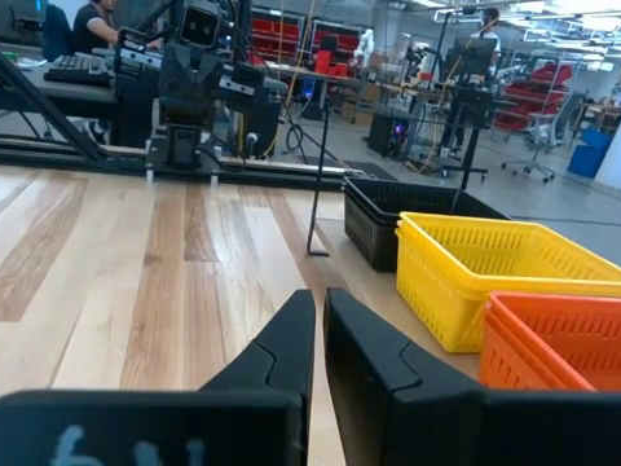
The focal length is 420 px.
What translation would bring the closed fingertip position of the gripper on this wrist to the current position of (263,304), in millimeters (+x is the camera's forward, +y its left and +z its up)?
(306, 50, -52)

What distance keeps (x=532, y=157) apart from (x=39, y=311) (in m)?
6.576

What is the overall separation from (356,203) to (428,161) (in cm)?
504.7

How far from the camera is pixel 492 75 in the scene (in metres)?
4.763

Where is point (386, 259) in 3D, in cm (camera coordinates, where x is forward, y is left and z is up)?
(41.5, -7.2, -2.6)

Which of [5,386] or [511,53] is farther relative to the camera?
[511,53]

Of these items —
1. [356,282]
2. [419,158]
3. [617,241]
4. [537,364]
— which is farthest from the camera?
[419,158]

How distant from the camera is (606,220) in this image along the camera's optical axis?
445.7cm

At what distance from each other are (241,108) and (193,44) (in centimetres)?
9.9

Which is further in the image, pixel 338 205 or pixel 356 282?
pixel 338 205

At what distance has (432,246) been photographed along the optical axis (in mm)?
322

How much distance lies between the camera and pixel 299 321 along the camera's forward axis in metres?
0.083

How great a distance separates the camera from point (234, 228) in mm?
569

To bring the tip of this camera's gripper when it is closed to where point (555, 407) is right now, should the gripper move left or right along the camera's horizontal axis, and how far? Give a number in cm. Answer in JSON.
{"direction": "right", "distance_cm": 1.8}

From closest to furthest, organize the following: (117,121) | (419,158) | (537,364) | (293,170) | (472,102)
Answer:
(537,364) < (293,170) < (117,121) < (472,102) < (419,158)

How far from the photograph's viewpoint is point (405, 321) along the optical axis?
353mm

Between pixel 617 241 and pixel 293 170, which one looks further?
pixel 617 241

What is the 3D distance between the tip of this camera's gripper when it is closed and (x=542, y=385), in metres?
0.172

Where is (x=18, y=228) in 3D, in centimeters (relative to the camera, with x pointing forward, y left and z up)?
(45.9, 33.9, 0.5)

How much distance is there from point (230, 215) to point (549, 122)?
6.019m

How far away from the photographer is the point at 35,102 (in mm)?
613

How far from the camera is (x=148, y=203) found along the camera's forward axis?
59.5cm

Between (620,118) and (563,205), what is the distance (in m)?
1.919

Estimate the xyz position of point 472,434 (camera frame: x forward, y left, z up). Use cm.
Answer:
(4.2, -1.6, -2.0)

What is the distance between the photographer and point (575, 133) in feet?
19.230

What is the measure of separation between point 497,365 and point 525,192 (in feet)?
17.516

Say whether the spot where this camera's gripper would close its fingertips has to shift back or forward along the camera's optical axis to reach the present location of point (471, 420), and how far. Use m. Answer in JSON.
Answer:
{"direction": "back", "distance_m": 0.067}
